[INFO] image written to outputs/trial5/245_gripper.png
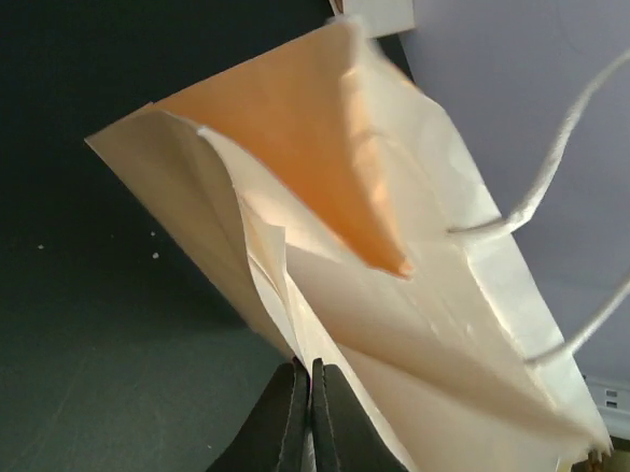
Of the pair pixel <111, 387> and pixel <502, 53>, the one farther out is pixel <502, 53>.
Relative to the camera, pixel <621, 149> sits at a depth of 58.6 cm.
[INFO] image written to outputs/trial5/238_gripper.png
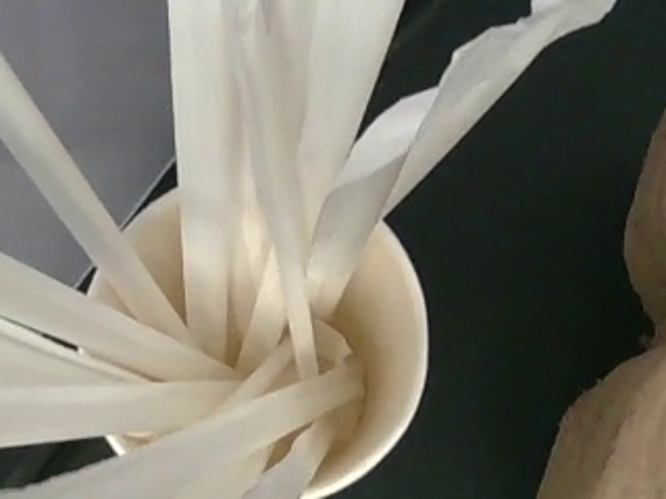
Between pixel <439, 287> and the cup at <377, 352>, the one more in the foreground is the cup at <377, 352>.
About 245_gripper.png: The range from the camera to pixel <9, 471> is 24.8 cm.
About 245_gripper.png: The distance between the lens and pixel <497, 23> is 61.1 cm.
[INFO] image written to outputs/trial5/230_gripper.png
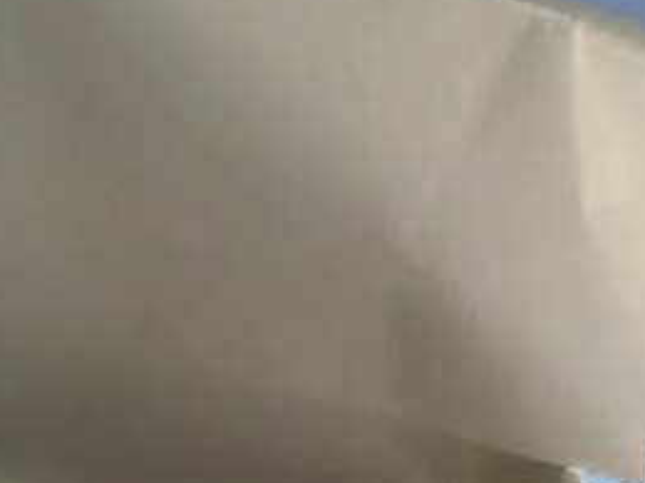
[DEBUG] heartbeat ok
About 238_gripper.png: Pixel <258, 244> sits 19.8 cm from the camera.
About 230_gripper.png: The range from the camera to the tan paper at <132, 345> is 11.3 cm.
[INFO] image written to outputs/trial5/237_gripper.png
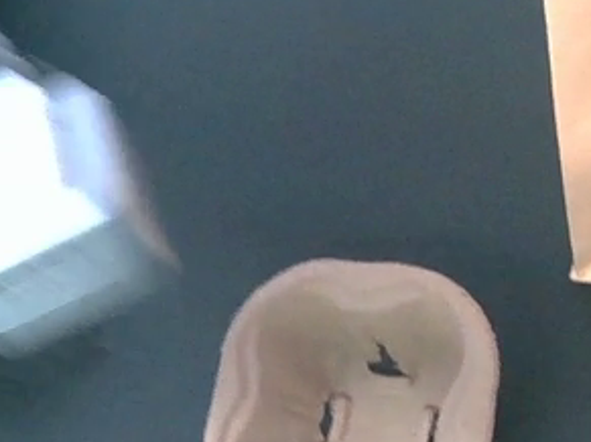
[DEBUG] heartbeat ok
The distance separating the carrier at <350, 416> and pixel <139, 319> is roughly 12.7 cm.
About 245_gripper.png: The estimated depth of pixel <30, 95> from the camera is 28.0 cm.
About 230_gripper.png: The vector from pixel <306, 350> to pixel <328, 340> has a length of 0.3 cm.
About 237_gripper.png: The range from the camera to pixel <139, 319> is 38.4 cm.
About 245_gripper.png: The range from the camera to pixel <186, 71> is 37.0 cm.
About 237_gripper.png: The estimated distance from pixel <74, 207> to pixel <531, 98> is 24.9 cm.
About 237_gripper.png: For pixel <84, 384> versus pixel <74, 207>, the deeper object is pixel <84, 384>.
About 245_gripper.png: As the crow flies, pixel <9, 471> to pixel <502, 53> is 72.2 cm.
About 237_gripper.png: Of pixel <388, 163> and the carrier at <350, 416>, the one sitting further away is pixel <388, 163>.
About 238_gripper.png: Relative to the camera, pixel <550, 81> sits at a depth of 34.7 cm.
